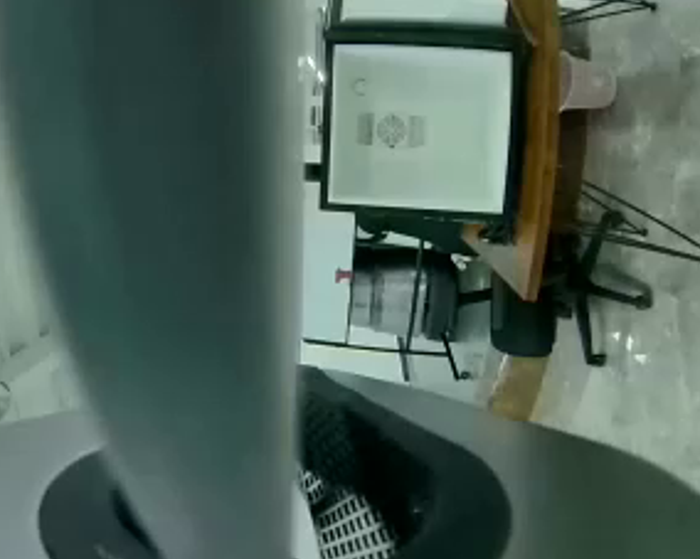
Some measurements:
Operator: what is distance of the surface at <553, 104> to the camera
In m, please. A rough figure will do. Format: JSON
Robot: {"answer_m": 0.70}
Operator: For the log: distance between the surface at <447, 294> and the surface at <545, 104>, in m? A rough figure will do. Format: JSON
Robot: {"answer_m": 2.42}
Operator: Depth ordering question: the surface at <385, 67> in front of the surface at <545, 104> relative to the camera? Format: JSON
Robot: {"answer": false}
